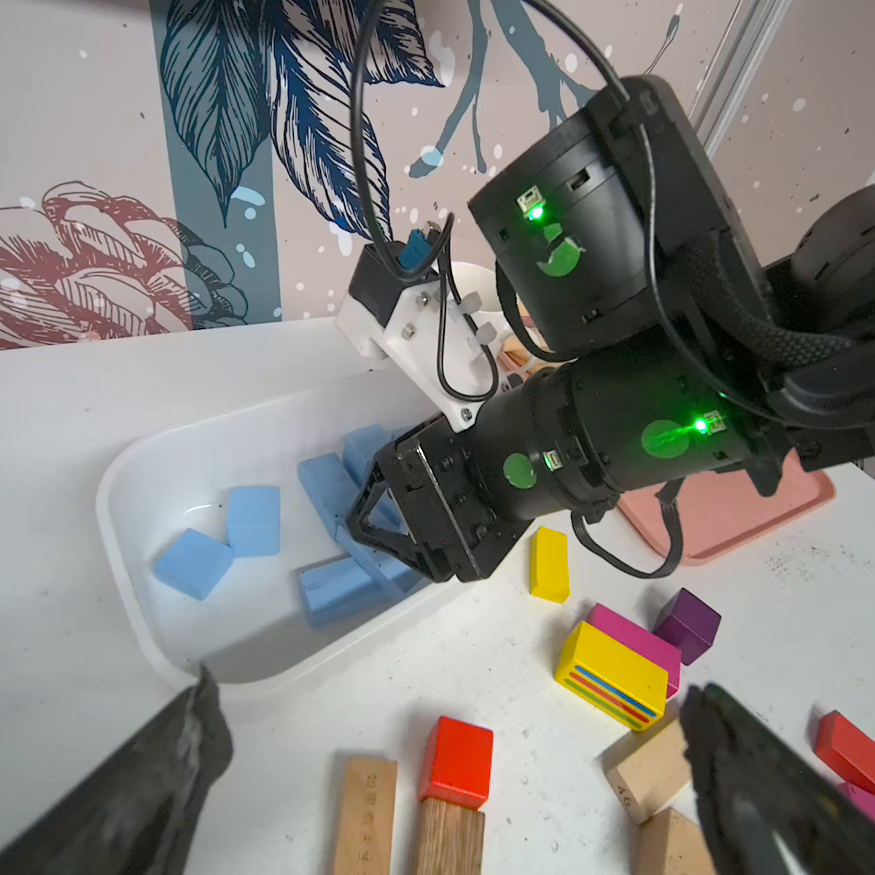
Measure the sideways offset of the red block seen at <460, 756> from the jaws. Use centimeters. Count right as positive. 0.6
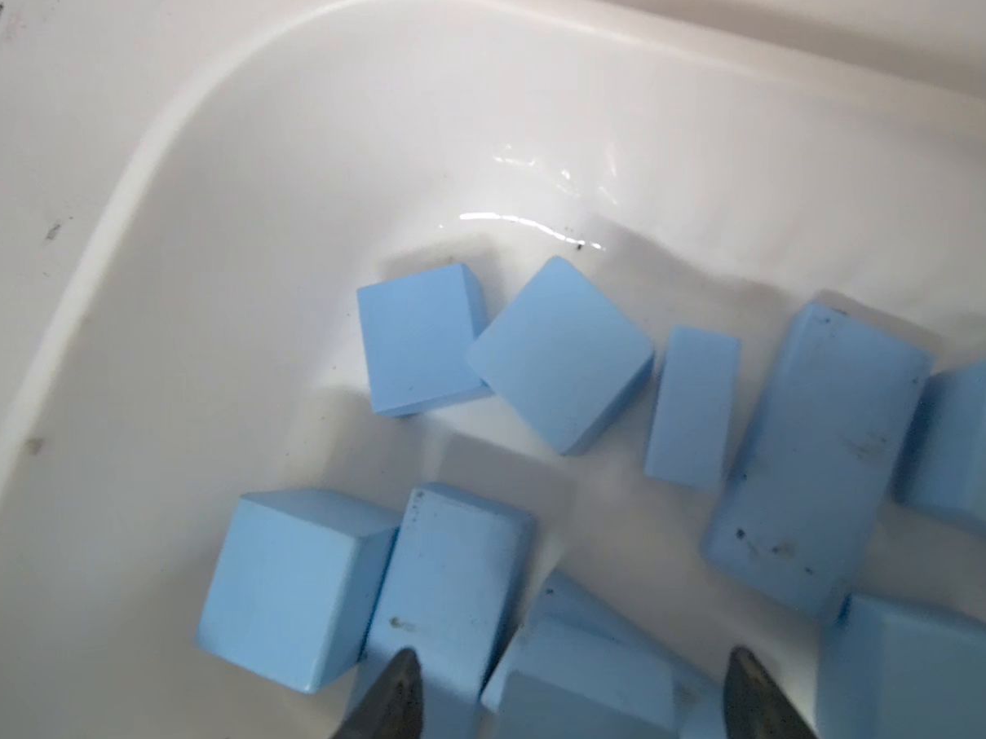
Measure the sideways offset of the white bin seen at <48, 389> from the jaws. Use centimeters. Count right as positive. -8.8
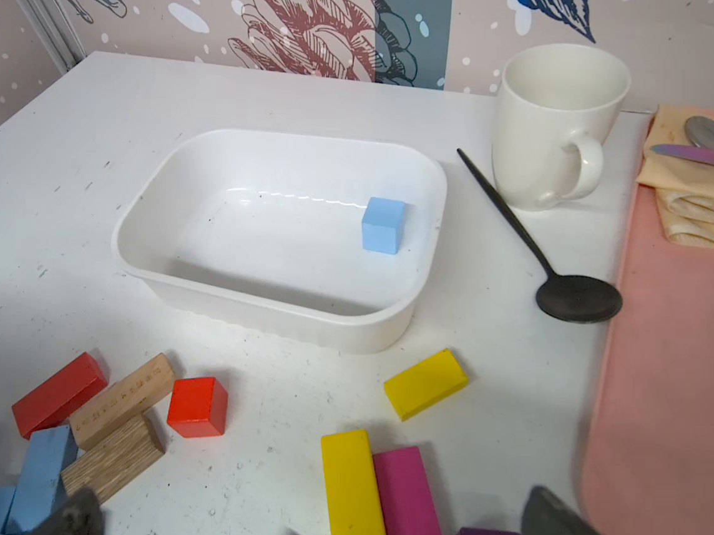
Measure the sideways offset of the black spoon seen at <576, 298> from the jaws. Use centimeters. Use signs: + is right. 17.8
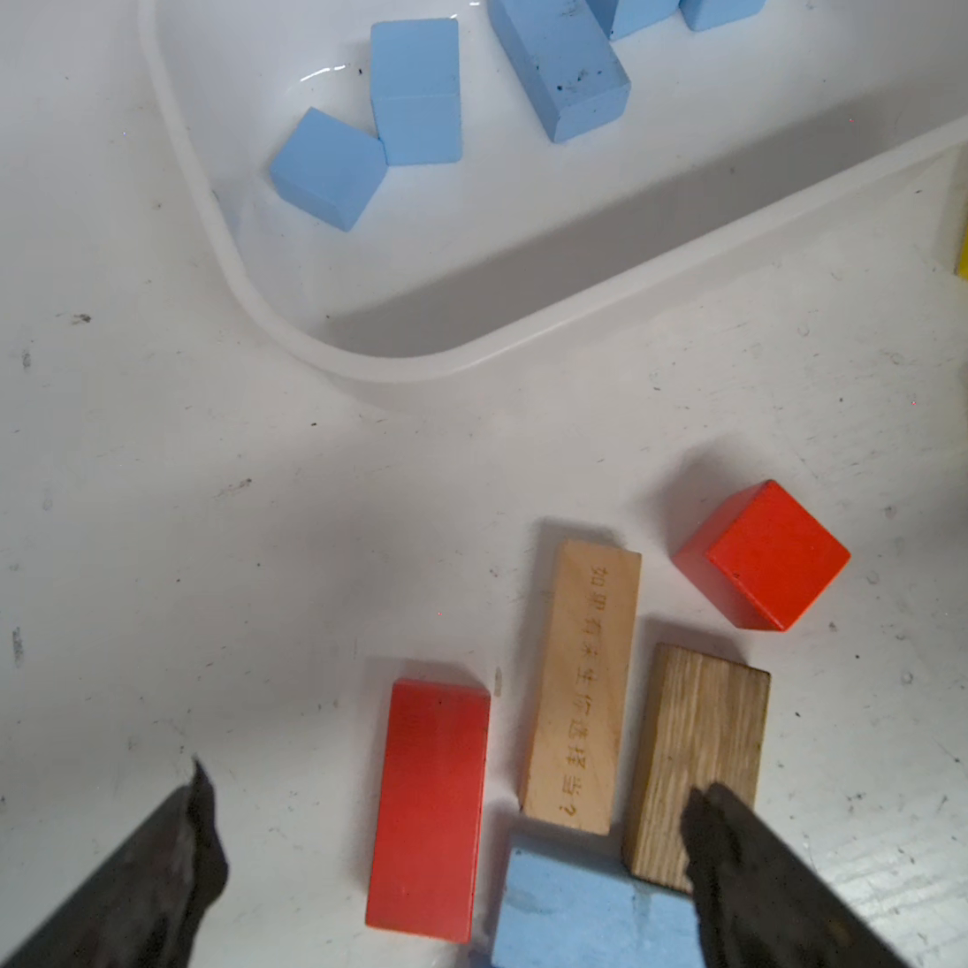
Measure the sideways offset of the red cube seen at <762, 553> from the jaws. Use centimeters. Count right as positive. 8.7
